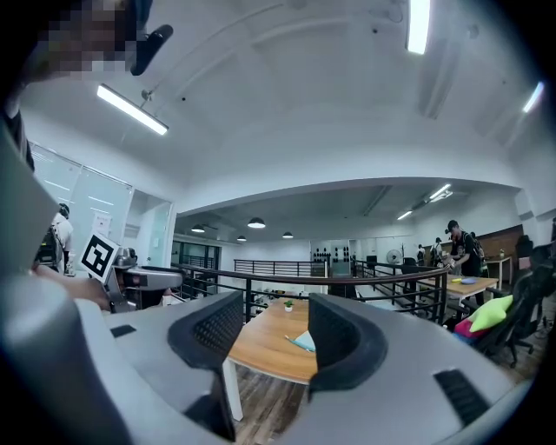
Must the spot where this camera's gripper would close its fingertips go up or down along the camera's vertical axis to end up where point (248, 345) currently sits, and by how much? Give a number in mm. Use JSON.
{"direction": "down", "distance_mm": 573}

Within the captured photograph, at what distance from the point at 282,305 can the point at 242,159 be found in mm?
2318

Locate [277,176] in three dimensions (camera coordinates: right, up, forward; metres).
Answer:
(-0.004, 0.721, 1.803)

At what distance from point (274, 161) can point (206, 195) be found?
1.450m

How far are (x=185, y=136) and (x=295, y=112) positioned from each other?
2316 mm

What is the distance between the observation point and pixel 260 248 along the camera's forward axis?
7555 millimetres

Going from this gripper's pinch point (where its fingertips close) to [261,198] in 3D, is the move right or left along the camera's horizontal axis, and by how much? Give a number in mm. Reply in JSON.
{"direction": "left", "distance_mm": 255}

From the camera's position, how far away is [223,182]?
221.5cm

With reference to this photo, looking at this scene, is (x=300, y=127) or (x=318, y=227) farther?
(x=318, y=227)

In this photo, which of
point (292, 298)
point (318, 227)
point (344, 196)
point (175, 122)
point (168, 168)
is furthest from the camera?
point (318, 227)

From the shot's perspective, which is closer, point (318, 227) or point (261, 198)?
point (261, 198)

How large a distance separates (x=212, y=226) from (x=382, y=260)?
785.4 cm

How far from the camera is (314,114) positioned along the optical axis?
1.819 m

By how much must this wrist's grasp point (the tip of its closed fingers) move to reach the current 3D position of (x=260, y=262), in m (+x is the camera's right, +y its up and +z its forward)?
(-1.010, -1.954, 7.275)

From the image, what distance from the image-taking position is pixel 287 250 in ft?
23.323

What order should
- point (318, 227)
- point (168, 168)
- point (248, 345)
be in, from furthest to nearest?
1. point (318, 227)
2. point (168, 168)
3. point (248, 345)

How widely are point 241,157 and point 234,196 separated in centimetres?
80.7

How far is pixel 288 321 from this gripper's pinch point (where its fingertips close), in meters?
0.981

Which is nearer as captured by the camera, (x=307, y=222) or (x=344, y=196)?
(x=344, y=196)

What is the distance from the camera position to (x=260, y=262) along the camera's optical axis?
7383mm

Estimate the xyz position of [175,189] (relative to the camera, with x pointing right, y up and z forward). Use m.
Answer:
(-2.291, 0.842, 2.458)

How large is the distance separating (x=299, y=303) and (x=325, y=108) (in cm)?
297.9

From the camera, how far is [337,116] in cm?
168.3

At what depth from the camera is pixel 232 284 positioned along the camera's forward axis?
6.547 m

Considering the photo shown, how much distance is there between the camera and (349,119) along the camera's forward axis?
1598mm

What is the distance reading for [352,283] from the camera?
1.244 meters

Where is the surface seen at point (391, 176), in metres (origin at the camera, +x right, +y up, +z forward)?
(1.381, 0.625, 1.241)
